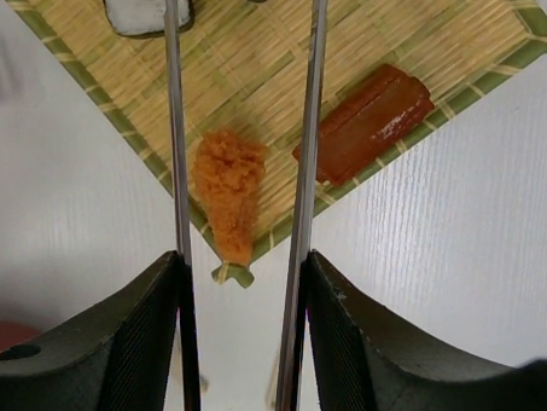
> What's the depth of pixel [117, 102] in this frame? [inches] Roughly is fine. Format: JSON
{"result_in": 10}
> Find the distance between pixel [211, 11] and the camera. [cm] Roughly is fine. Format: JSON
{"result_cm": 25}
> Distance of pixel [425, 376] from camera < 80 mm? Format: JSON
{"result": true}
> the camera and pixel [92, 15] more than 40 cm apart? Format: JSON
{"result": false}
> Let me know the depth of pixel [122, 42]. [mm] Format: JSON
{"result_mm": 254}
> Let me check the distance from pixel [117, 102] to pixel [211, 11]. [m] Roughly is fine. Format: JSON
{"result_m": 0.07}
